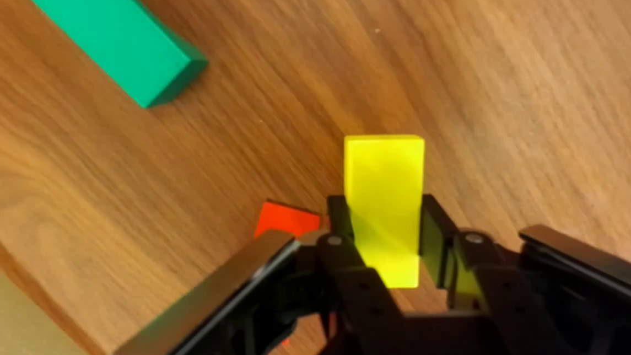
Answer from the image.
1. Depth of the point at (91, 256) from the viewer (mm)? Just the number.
223
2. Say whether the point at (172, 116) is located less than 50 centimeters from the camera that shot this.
yep
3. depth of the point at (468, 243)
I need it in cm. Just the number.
12.5
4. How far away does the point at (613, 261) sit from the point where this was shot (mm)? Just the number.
110
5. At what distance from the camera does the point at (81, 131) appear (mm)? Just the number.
205
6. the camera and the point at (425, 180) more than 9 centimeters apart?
yep
